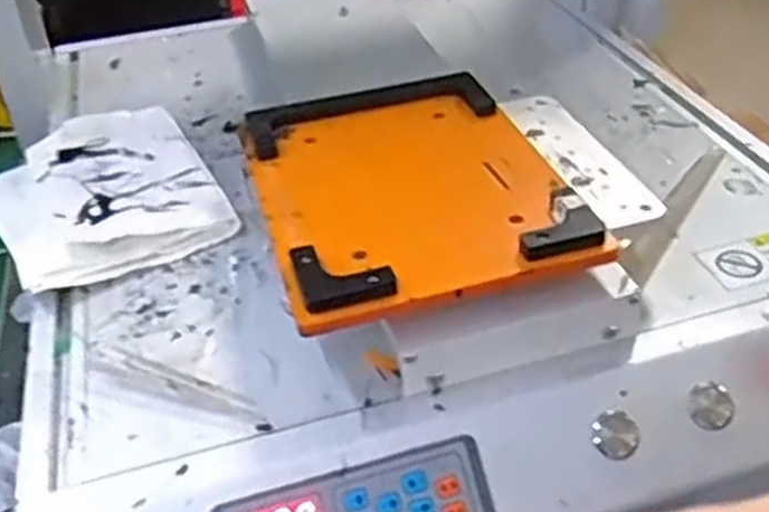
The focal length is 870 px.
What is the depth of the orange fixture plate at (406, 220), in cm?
46.1
